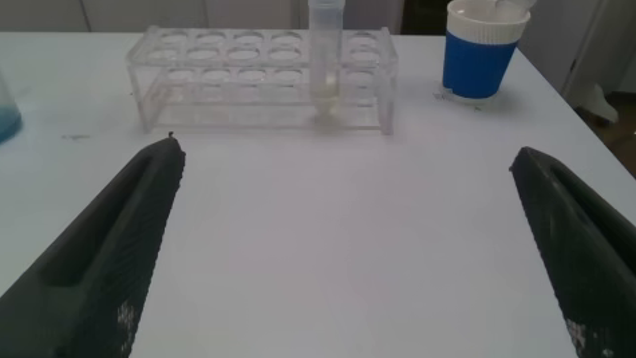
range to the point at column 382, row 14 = 48.1 in
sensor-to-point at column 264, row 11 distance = 45.4 in
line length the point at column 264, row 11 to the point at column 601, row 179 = 38.7 in
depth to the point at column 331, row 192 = 13.7 in
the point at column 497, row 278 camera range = 11.2 in
